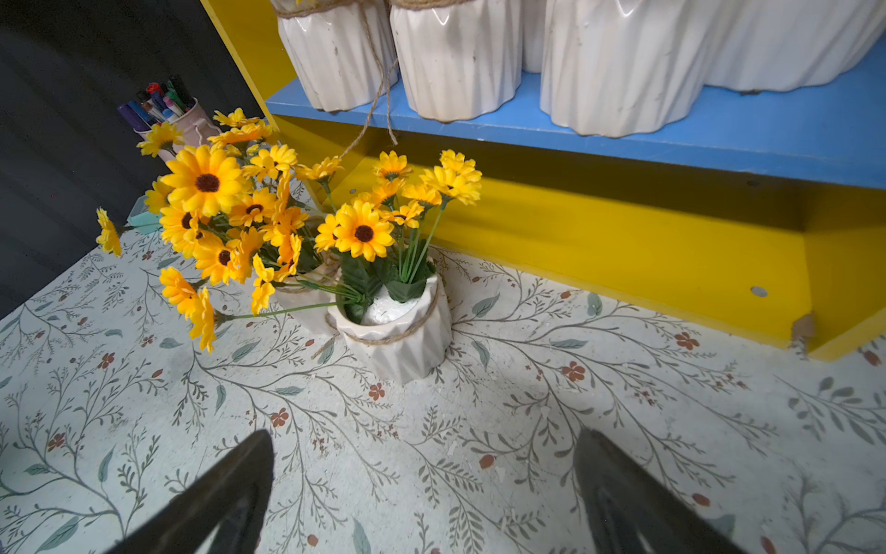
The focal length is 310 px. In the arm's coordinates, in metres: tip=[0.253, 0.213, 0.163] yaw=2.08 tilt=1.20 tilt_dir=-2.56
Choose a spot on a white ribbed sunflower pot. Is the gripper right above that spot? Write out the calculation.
White ribbed sunflower pot: at (398, 335)
Spot straight below the gripper: (473, 514)
Error right in the image ≈ -0.039 m
Error up in the image ≈ 0.088 m
Image right, in the arm's axes = (cos(yaw), sin(yaw)) = (cos(2.08), sin(2.08)) = (-0.487, 0.873)
Image up, in the arm's axes = (-sin(yaw), cos(yaw)) = (-0.873, -0.487)
Move = error right × image right + error up × image up = -0.039 × (-0.487, 0.873) + 0.088 × (-0.873, -0.487) = (-0.058, -0.077) m
New position = tip + move = (0.253, 0.213) + (-0.058, -0.077) = (0.195, 0.136) m
Length of the move = √((-0.058)² + (-0.077)²) = 0.096 m
Lined up (within 0.02 m)? 0.096 ≥ 0.02, so no
